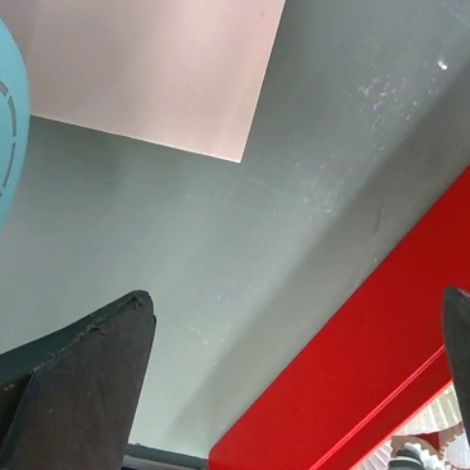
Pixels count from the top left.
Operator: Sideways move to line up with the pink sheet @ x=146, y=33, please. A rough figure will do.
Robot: About 41 millimeters to the left, I think.
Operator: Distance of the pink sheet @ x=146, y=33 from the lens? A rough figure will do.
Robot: Maybe 134 millimeters.
